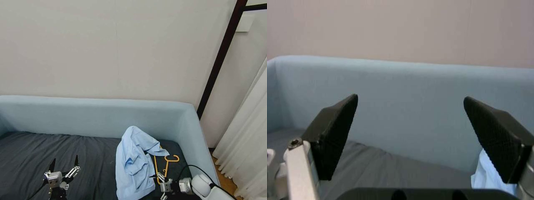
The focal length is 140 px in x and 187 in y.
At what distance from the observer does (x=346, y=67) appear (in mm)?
439

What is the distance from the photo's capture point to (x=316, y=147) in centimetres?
7.6

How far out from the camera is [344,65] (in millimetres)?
440
